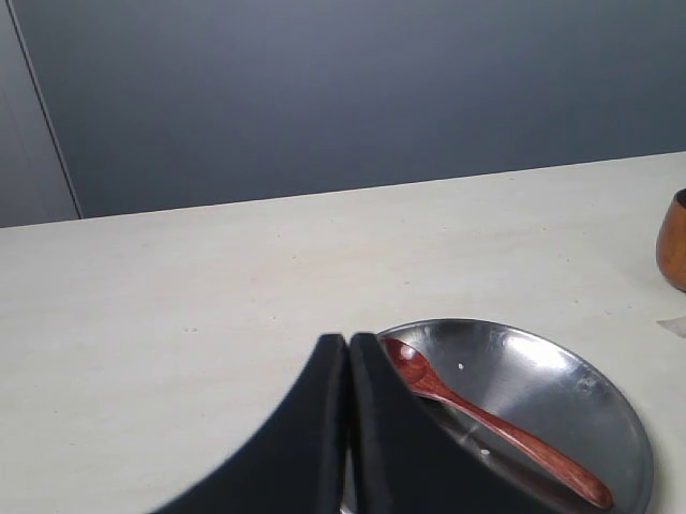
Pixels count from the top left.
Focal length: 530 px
Q: in the gripper's own frame, how should the end effector translate to align with the spoon at (482, 419)? Give it in cm.
8.6 centimetres to the right and 15.2 centimetres down

How far am I from the plate at (580, 396), measured at the fingertips? Give it in cm.
28.3 centimetres

Moving forward 7.6 centimetres along where it's aimed, does the hand stay short of the spoon at (482, 419)? Return a boolean.
True

